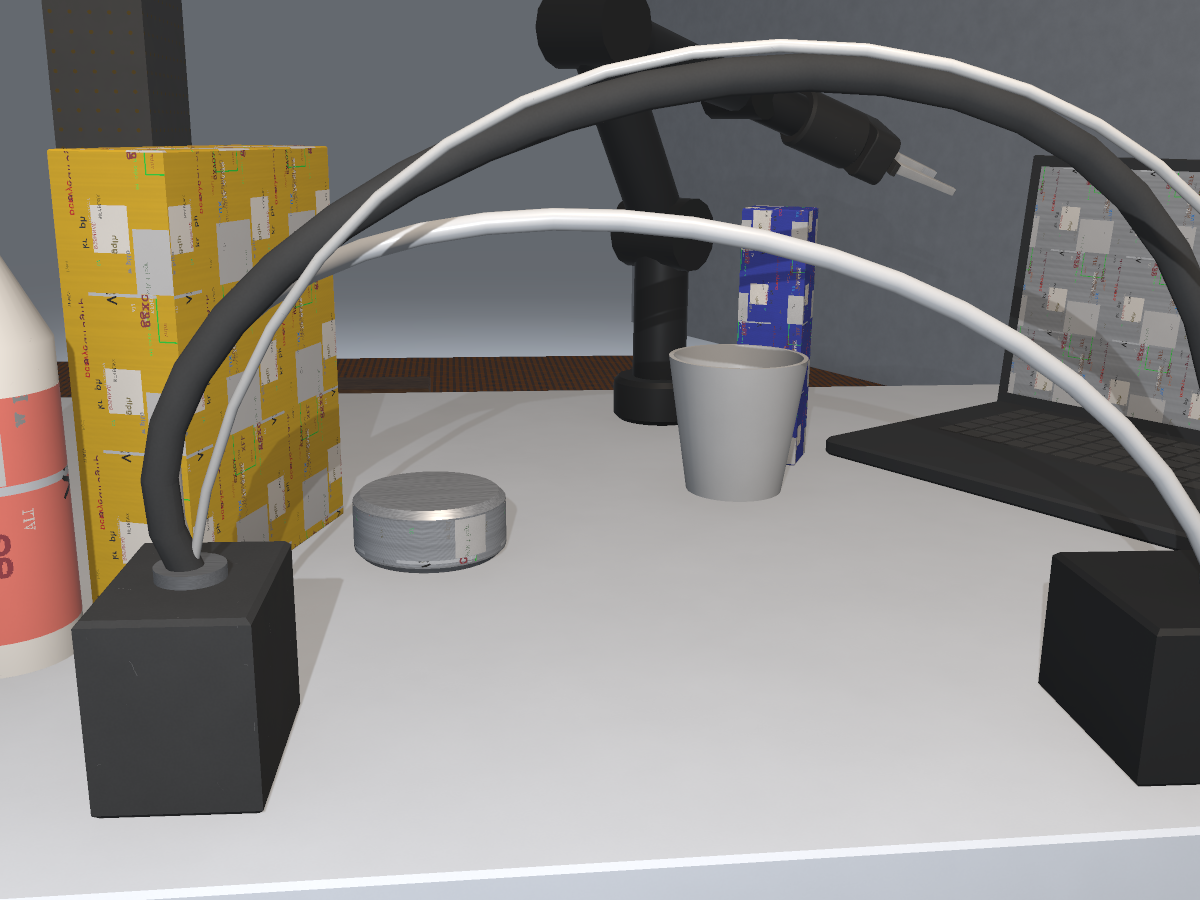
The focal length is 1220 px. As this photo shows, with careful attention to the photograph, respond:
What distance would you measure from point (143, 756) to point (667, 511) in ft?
1.339

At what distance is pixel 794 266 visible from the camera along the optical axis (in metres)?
0.839

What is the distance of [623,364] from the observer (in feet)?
16.594

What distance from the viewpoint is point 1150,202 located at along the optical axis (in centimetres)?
43.8

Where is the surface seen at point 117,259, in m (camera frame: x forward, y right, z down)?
(0.555, -0.219, -0.086)

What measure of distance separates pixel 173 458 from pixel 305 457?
0.281 m

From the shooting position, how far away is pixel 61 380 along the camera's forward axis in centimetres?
461.8

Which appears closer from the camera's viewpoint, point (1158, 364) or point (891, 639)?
point (891, 639)

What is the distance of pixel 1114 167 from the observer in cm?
43.3

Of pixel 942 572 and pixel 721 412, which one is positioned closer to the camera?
pixel 942 572

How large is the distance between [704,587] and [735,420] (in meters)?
0.157

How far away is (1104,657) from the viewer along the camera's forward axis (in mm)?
471

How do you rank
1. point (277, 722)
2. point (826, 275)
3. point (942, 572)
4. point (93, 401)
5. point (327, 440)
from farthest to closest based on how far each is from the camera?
point (826, 275)
point (327, 440)
point (942, 572)
point (93, 401)
point (277, 722)

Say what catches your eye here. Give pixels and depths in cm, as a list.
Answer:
- box (149, 303): 55.7 cm
- cup (736, 417): 76.5 cm

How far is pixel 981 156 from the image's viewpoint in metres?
4.180

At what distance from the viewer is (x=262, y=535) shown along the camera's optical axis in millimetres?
652

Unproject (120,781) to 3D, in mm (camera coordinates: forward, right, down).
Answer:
(417, -163, 113)

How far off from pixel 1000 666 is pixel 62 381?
15.170 ft
